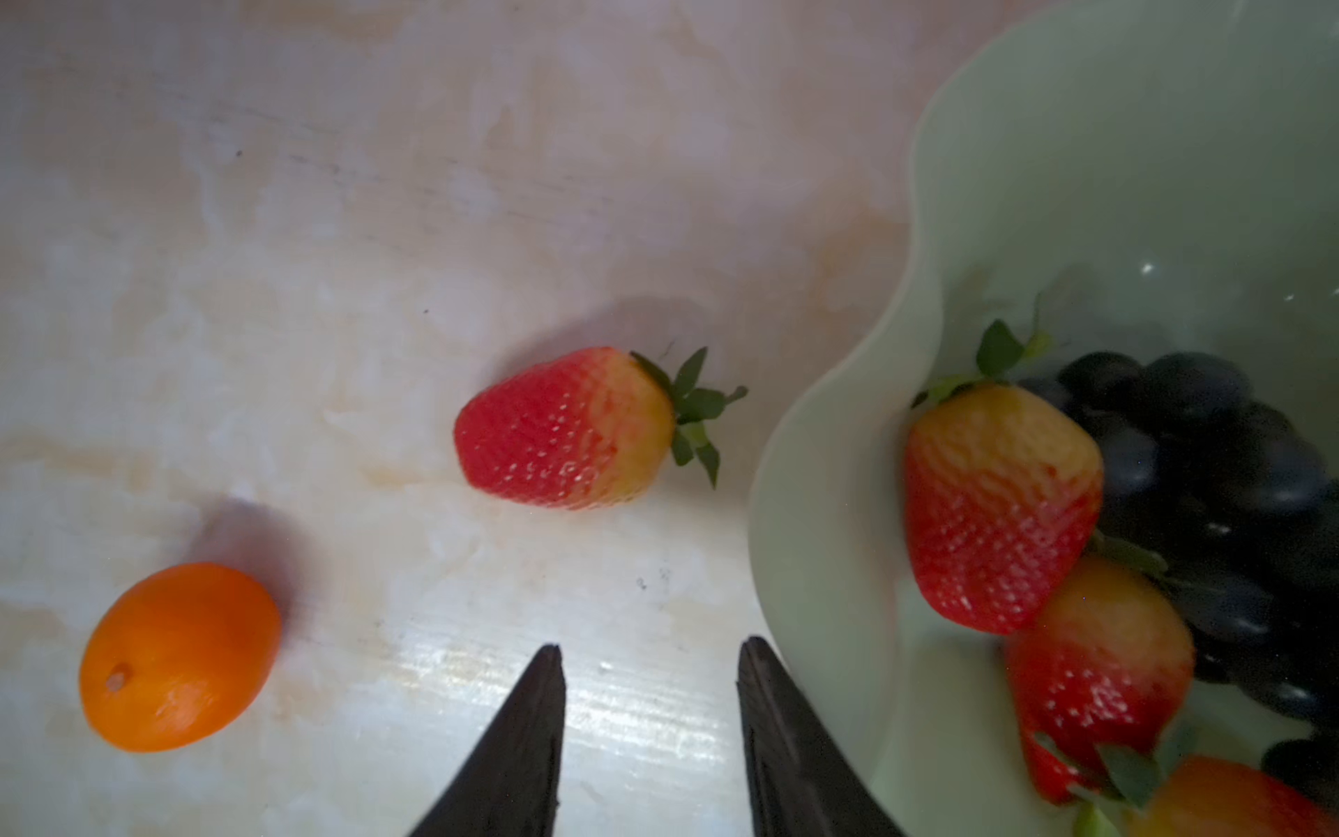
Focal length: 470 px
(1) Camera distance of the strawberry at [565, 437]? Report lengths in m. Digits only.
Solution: 0.114
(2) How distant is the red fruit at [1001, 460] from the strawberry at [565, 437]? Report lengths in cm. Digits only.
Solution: 10.3
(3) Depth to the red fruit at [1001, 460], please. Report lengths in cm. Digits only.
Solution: 10.9
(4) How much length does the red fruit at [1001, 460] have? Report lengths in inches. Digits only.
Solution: 2.2
